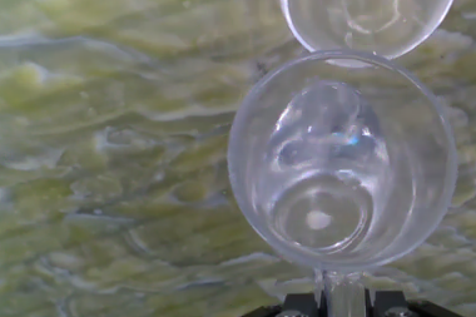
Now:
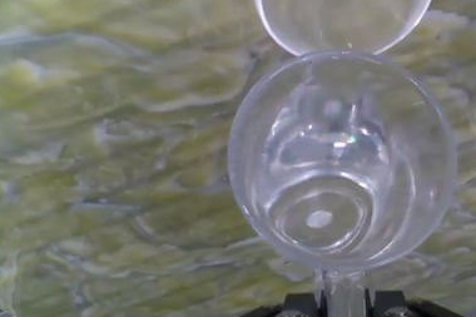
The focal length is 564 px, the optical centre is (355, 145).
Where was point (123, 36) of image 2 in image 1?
[132, 43]
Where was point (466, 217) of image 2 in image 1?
[461, 241]
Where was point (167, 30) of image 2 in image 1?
[176, 38]
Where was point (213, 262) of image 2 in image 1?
[204, 280]
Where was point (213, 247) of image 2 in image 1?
[206, 264]
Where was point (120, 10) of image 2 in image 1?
[132, 16]
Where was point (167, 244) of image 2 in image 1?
[159, 260]
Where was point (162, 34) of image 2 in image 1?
[171, 42]
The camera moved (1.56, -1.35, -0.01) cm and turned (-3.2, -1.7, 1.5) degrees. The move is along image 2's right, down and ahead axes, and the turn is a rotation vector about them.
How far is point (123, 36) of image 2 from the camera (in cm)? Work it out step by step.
Same point in image 1: (132, 43)
Lens distortion: small
Corrected for the turn = (132, 43) rotated by (3.2, 1.7, -1.5) degrees = (146, 17)
Disparity in x = 146 − 123 = 23 px
Pixels from centre = 146 − 355 = -209 px
Depth = (focal length × move right − pixels from centre × move ahead) ÷ disparity = (564 × 1.56 − (-209) × (-0.01)) ÷ 23 = (879.84 − 2.09) ÷ 23 = 877.75 ÷ 23 = 38.2 cm
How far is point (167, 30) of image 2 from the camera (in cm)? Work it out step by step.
Same point in image 1: (176, 38)
Lens distortion: small
Corrected for the turn = (176, 38) rotated by (3.2, 1.7, -1.5) degrees = (189, 11)
Disparity in x = 189 − 167 = 22 px
Pixels from centre = 189 − 355 = -166 px
Depth = (focal length × move right − pixels from centre × move ahead) ÷ disparity = (564 × 1.56 − (-166) × (-0.01)) ÷ 22 = (879.84 − 1.66) ÷ 22 = 878.18 ÷ 22 = 39.9 cm
